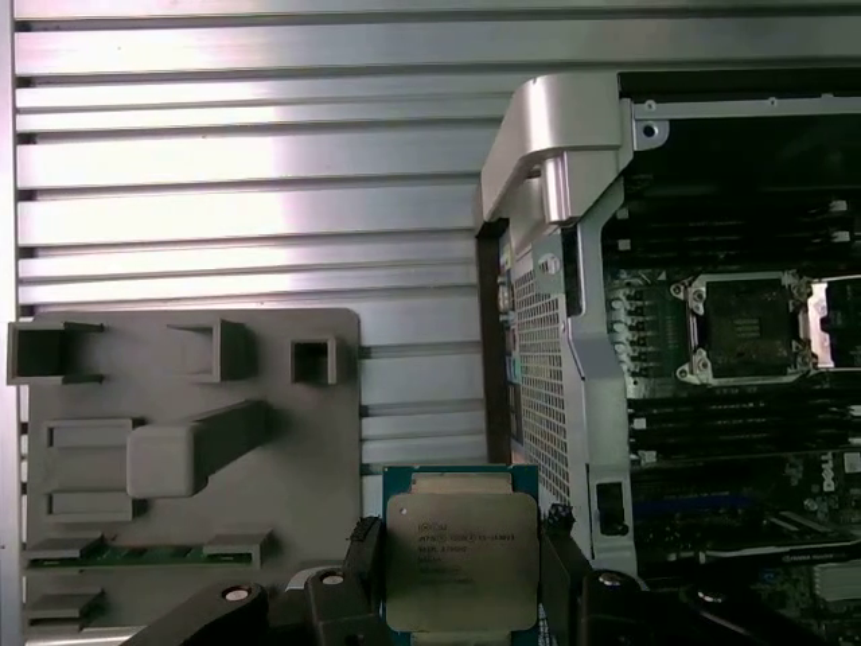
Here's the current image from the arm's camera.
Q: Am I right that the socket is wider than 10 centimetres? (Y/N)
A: N
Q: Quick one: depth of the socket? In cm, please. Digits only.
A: 35.7
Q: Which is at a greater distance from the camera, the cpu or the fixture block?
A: fixture block
